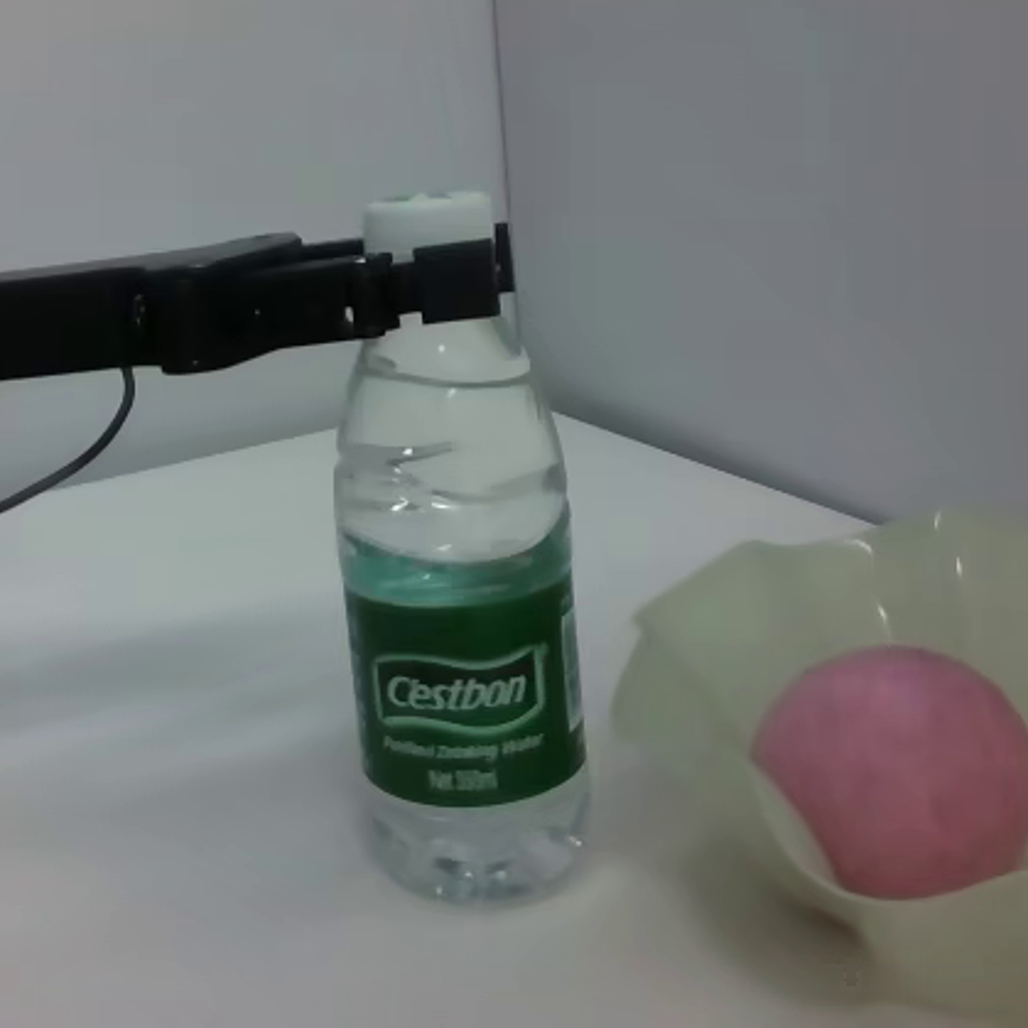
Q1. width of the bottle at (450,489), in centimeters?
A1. 5.5 cm

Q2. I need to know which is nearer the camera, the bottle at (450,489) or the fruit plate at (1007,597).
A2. the bottle

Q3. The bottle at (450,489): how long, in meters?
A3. 0.146 m

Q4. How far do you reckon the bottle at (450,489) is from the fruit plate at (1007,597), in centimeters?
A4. 19.6 cm

